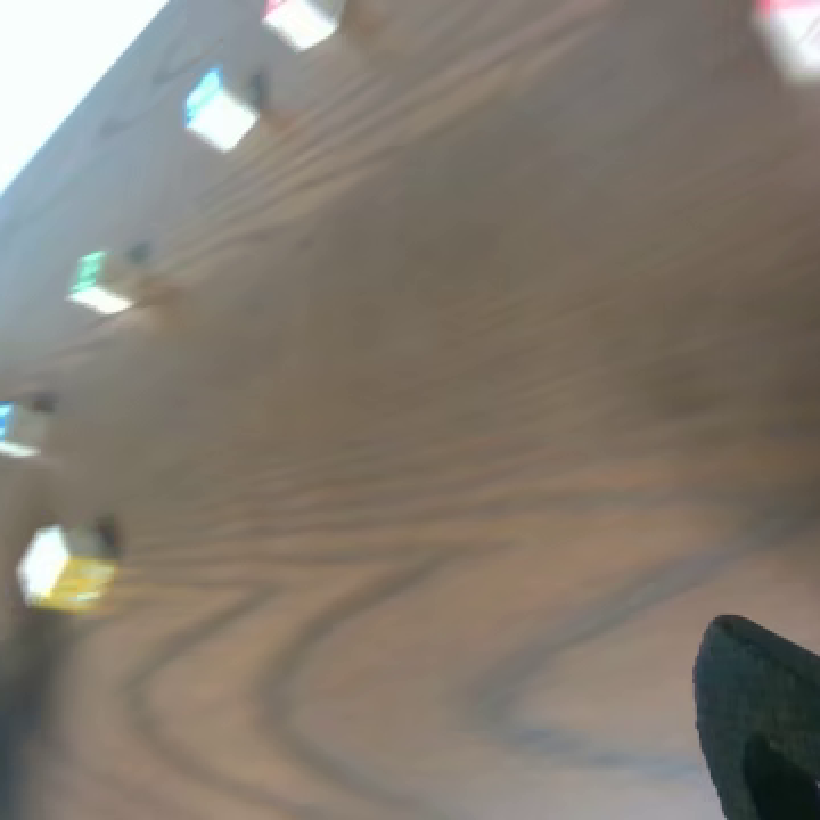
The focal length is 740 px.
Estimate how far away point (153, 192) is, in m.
0.508
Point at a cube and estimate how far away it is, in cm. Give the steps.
Position in the image: (219, 112)
Endpoints: (195, 89), (242, 136)
Span in the image = sqrt((242 - 195)^2 + (136 - 89)^2) = 66 px
True span ≈ 3.6 cm
Depth = focal length * true span / span in the image = 740 * 3.6 / 66 = 40.4 cm
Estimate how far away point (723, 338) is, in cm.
19.2
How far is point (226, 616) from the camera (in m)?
0.305
